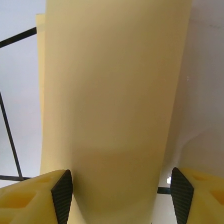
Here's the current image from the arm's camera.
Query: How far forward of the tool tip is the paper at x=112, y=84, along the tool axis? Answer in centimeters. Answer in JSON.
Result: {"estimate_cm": 2.2}
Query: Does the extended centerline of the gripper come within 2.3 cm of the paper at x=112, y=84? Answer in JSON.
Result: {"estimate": false}
